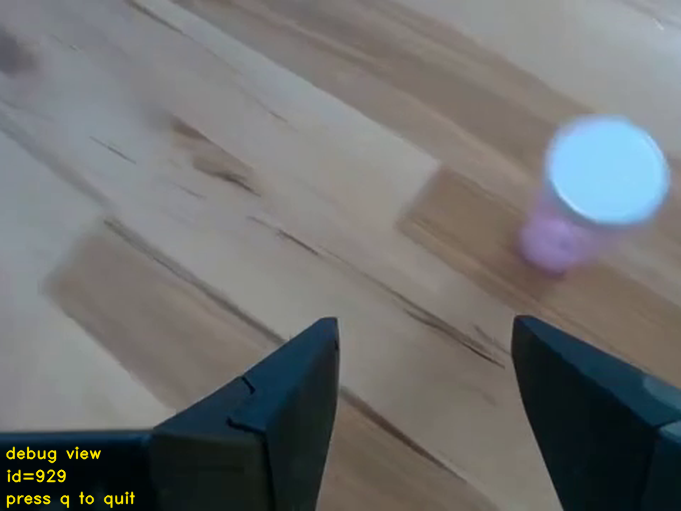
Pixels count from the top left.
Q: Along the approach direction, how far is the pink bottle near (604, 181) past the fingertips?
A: About 9 millimeters.
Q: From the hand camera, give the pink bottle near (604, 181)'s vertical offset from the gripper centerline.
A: It's 35 millimeters up.
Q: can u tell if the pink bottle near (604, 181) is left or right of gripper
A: Right, as far as I can tell.
